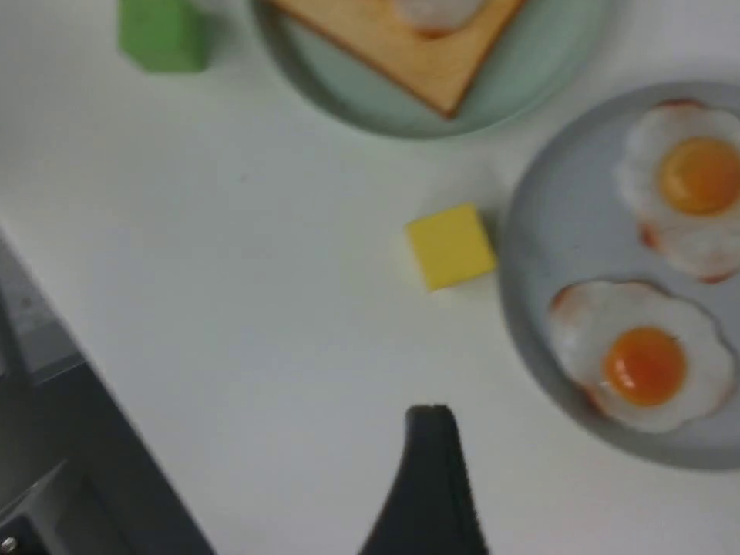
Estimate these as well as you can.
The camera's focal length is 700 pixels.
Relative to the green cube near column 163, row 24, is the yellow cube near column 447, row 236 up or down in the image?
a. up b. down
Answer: b
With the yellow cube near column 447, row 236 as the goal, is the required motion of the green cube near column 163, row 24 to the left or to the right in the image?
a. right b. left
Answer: a
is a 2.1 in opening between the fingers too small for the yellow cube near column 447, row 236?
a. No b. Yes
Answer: a
